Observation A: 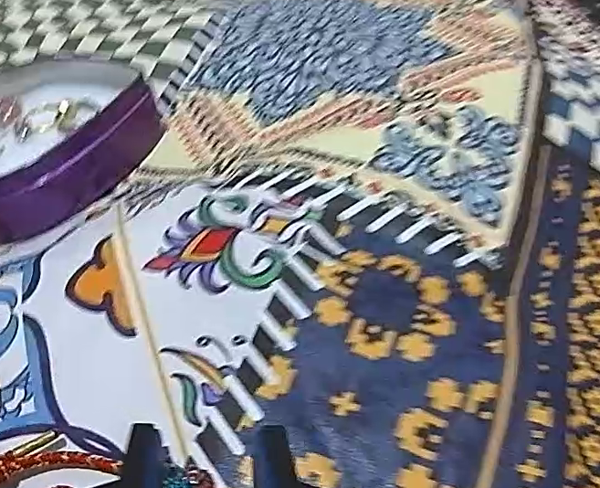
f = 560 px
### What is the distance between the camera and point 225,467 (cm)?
roughly 12.5 cm

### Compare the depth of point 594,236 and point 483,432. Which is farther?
point 594,236

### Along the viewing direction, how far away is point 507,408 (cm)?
roughly 13.7 cm

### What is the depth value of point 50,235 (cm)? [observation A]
roughly 21.0 cm

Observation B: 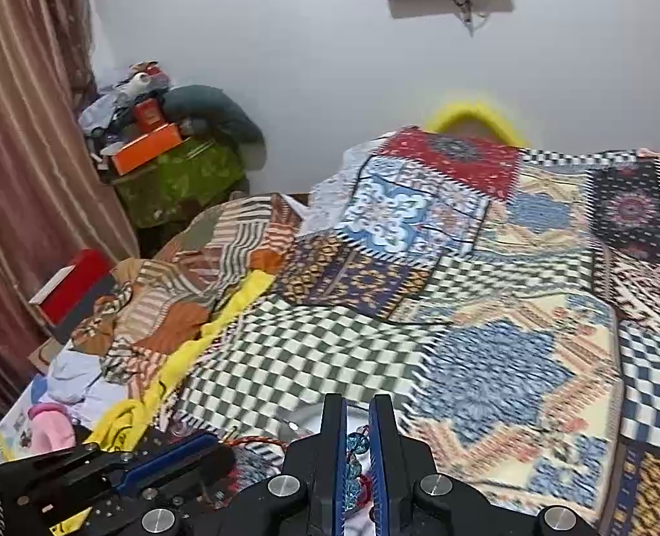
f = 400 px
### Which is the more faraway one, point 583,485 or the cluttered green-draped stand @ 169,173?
the cluttered green-draped stand @ 169,173

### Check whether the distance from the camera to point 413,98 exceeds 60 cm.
yes

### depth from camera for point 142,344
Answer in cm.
roughly 74.9 cm

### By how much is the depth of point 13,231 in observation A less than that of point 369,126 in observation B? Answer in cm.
127.0 cm

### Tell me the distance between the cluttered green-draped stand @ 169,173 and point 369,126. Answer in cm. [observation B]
roughly 79.6 cm

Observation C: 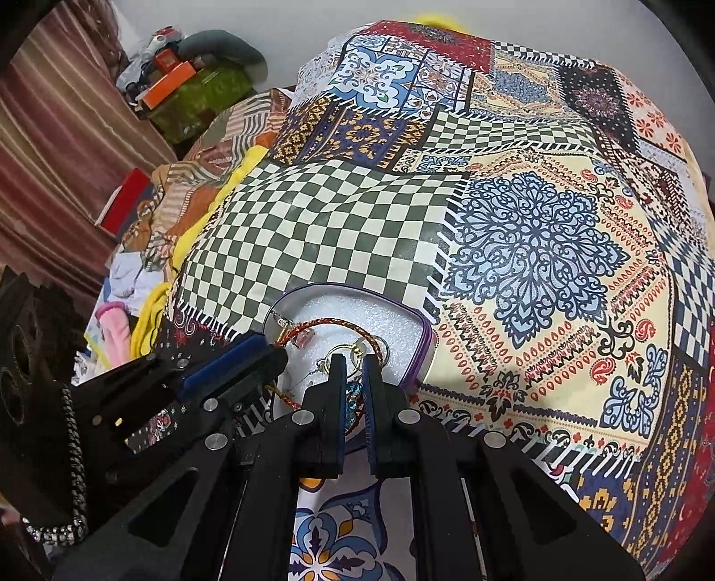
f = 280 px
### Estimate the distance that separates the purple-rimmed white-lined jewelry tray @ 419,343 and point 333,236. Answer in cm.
roughly 11.1 cm

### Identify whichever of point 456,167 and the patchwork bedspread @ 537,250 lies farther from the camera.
point 456,167

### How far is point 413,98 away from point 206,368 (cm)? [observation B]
roughly 123.8 cm

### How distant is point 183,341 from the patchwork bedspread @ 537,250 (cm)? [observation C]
roughly 30.8 cm

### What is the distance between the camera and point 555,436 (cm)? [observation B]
roughly 22.4 cm

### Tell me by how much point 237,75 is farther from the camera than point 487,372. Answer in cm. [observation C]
roughly 92.3 cm

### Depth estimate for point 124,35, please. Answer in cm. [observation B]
roughly 160.5 cm

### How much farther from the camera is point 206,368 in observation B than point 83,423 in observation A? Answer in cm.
30.1 cm

